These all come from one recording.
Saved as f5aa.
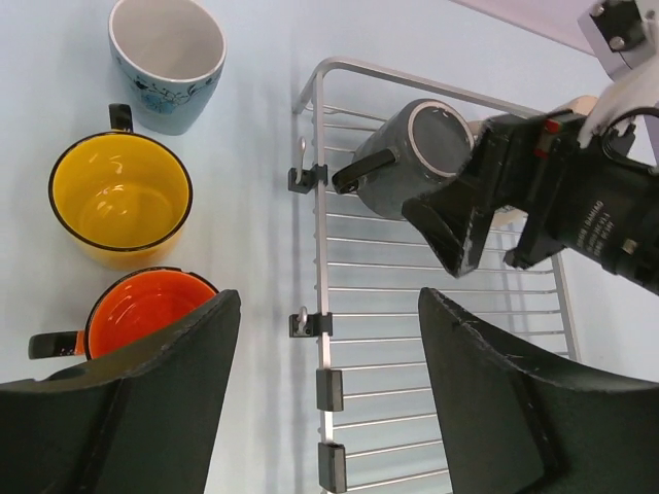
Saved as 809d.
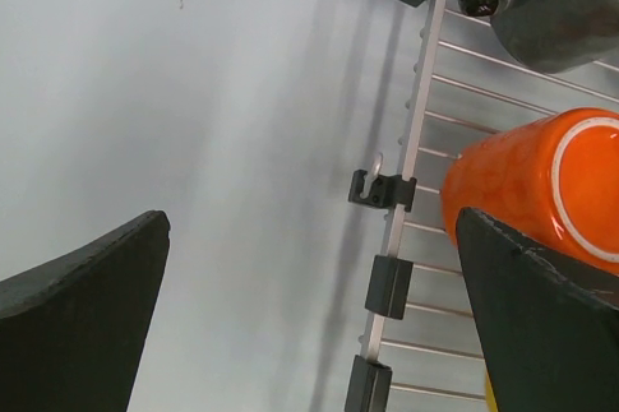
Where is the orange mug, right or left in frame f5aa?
left
